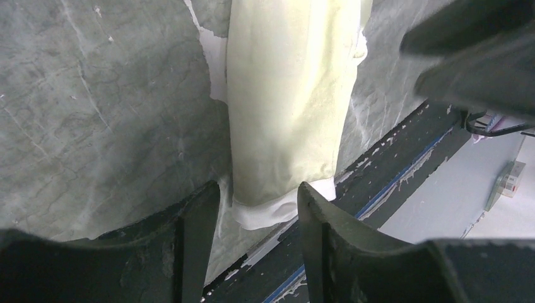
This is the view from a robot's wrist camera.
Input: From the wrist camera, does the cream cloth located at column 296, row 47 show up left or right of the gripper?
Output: Right.
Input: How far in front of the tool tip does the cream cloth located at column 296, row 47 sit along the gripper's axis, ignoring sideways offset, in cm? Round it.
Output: Around 3 centimetres.
